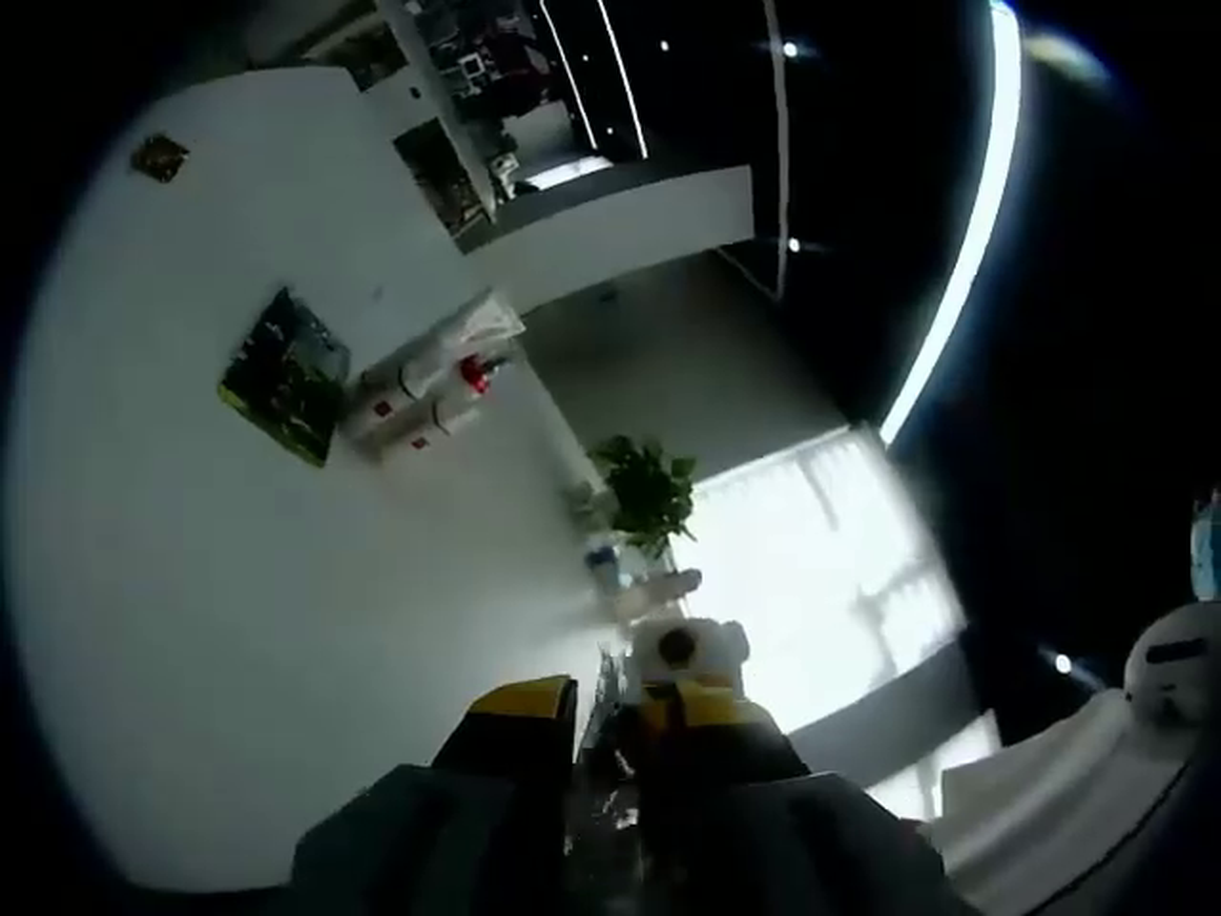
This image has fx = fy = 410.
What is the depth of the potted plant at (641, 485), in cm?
123.0
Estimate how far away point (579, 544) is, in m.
1.058
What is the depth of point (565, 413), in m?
2.932
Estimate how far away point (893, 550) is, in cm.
224.2
